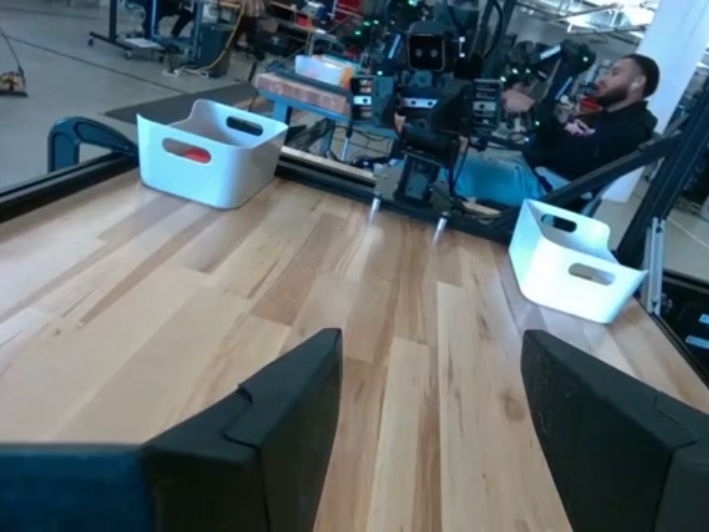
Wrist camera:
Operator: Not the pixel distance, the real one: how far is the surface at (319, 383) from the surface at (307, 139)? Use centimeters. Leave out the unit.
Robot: 235.0
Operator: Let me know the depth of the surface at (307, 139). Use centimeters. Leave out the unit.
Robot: 233.5
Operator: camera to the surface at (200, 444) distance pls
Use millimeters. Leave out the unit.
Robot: 60
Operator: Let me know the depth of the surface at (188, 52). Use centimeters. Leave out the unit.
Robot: 524.3
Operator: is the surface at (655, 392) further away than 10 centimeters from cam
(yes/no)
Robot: No.
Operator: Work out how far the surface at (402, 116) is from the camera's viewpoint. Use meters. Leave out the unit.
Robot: 0.638
